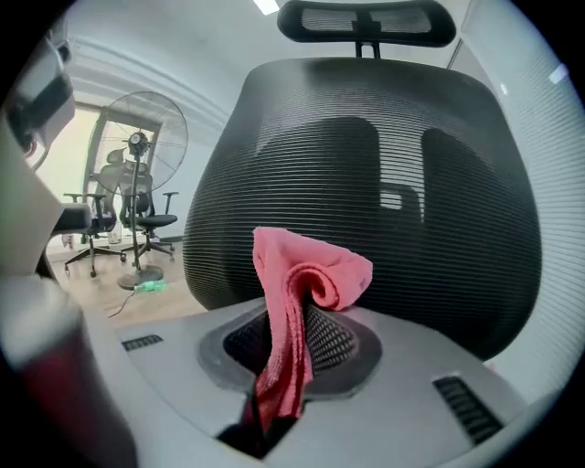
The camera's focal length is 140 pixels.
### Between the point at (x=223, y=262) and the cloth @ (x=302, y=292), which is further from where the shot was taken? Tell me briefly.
The point at (x=223, y=262), I'd say.

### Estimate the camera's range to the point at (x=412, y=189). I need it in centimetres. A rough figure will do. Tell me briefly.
Depth: 10 cm.

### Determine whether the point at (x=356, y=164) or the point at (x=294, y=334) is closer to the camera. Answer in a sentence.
I'd say the point at (x=294, y=334).

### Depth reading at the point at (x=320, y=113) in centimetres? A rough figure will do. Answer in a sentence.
The camera is 14 cm from the point at (x=320, y=113).

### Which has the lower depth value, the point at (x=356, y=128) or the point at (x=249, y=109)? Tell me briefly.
The point at (x=356, y=128).

